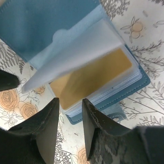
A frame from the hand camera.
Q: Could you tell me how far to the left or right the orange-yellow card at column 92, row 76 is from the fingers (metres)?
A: Around 0.022 m to the right.
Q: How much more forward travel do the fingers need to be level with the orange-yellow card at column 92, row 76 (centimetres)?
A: Roughly 1.6 cm ahead of the tips.
